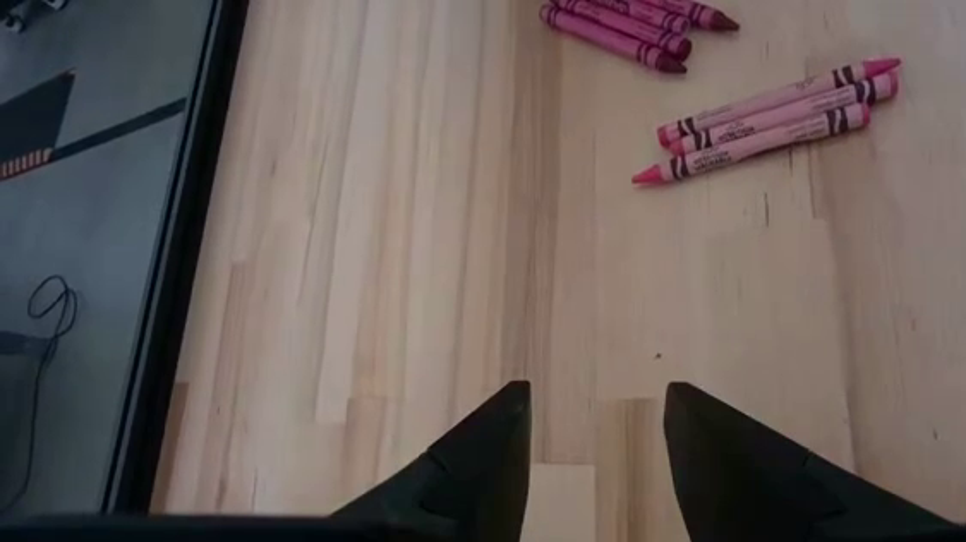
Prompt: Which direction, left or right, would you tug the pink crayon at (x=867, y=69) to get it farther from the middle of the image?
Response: right

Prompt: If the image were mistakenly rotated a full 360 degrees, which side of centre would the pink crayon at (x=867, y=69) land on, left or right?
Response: right

